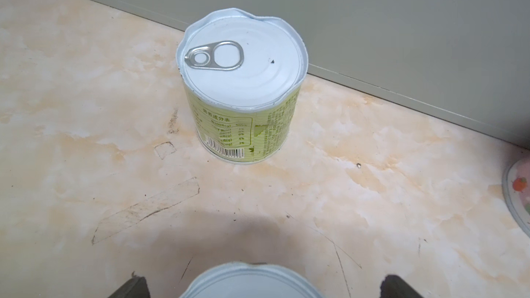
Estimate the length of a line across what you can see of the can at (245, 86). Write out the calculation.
Real span ~ 6.8 cm
Edge pixels: (178, 66), (295, 102)
Span in pixels = sqrt((295 - 178)**2 + (102 - 66)**2) = 122 px
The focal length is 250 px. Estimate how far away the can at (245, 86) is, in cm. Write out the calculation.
Depth = focal length * real span / span in pixels = 250 * 6.8 / 122 = 13.9 cm
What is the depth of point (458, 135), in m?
0.20
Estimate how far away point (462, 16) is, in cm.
14.3
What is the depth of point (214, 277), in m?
0.09
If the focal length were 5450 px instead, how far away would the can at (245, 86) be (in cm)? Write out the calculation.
Depth = focal length * real span / span in pixels = 5450 * 6.8 / 122 = 303.8 cm
